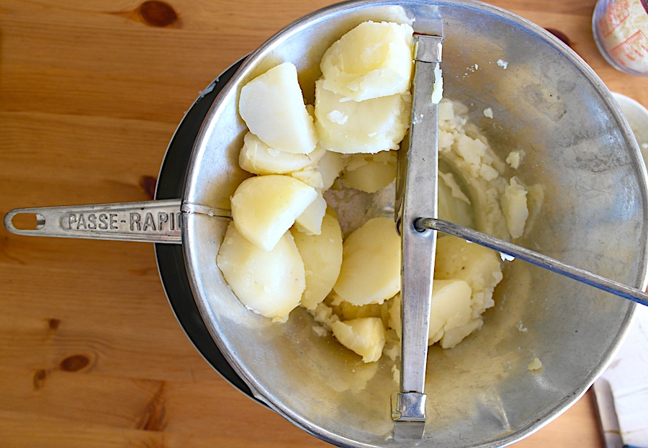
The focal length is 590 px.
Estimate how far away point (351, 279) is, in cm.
33.6
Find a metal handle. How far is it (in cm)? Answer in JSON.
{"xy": [417, 240], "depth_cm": 28.8}
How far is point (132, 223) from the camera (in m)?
0.283
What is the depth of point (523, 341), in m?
0.330
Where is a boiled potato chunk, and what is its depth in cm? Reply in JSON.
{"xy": [263, 274], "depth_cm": 29.6}
